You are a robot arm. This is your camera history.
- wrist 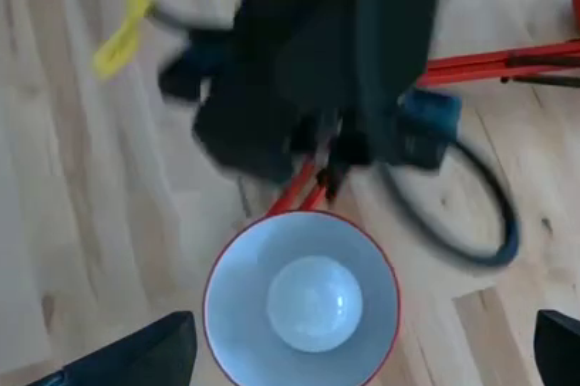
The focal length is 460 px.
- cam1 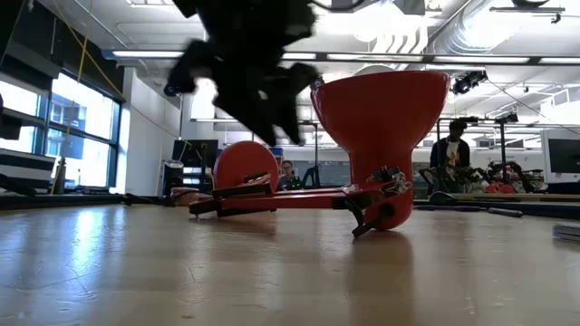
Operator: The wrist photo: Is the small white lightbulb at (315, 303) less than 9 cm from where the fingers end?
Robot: No
